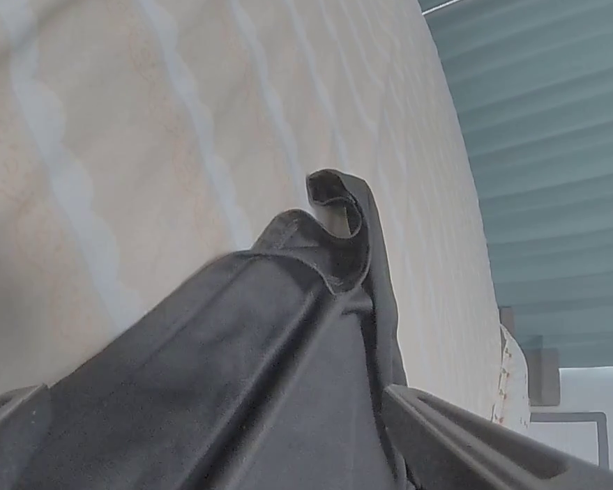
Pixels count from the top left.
Give the depth of the surface at <445, 21> relative to the camera. A rough figure will do. Tell me briefly. -> About 49 inches.
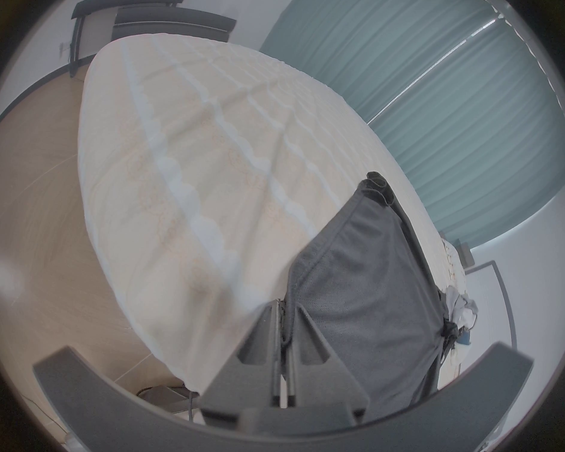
Give the depth of the surface at <243, 92> relative to the camera. A rough figure will do. Tell me briefly. -> About 7 inches.
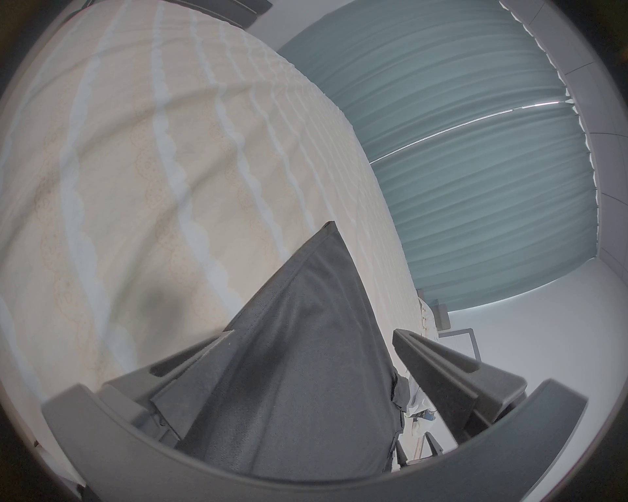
Give the depth of the surface at <454, 333> relative to the camera. A rough figure will do. Tell me briefly. -> About 47 inches.
